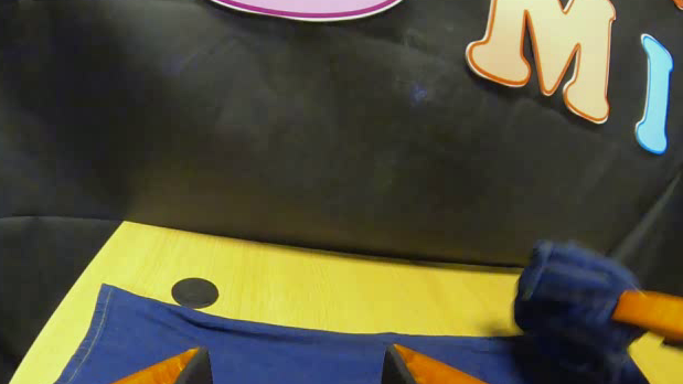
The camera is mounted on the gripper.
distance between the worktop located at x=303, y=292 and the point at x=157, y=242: 0.212 m
